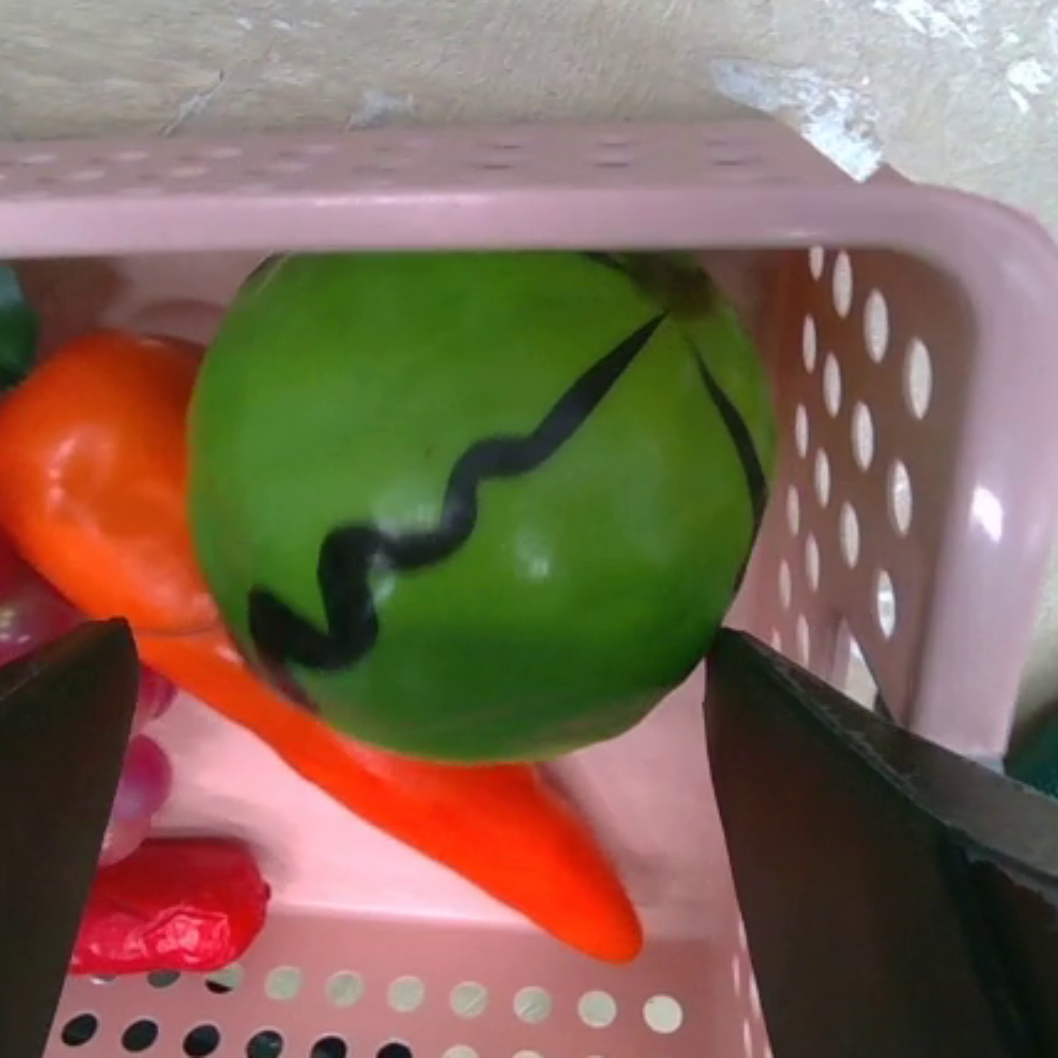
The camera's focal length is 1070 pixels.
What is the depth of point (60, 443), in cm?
16.3
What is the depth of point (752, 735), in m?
0.123
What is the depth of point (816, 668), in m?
0.162
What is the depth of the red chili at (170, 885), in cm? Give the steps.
Physical size ≈ 2.9 cm
Opposite edges: (170, 839), (170, 970)
Apparent size = 970 − 839 = 131 px
Depth = focal length × physical size ÷ apparent size = 1070 × 2.9 ÷ 131 = 23.7 cm
